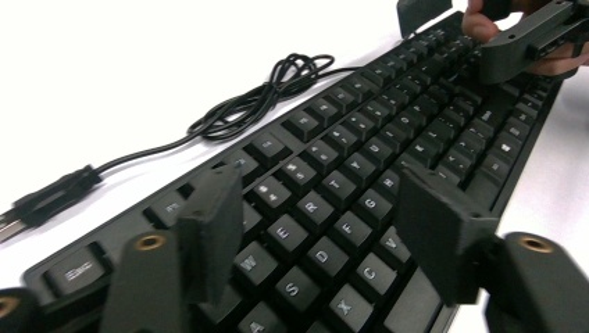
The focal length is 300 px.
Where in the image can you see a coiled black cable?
(268,97)

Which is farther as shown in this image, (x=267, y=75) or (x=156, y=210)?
(x=267, y=75)

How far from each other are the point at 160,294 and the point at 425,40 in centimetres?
29.0

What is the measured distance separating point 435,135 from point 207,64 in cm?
16.9

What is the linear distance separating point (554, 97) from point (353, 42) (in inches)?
7.08

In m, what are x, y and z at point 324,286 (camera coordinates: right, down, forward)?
(0.012, 0.048, 0.119)

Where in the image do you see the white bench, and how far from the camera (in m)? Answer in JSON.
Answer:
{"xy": [125, 63], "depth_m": 0.213}

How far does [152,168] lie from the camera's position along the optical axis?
0.529 feet

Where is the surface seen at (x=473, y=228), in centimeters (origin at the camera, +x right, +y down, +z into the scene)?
(4.1, 1.4, 6.9)

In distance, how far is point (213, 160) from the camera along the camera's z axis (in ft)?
0.481

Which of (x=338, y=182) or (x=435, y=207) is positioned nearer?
(x=435, y=207)

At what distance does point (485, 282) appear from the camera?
0.068 m

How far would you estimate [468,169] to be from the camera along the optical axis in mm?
176

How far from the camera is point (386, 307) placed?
12.0 cm

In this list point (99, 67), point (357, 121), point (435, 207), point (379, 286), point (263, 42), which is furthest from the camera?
point (263, 42)

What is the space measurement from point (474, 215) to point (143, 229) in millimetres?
116

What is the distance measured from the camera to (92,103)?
0.603 ft

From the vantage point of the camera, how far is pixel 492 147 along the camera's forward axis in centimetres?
19.0

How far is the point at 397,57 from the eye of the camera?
238 millimetres

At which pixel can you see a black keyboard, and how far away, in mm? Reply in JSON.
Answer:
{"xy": [361, 172], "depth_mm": 156}
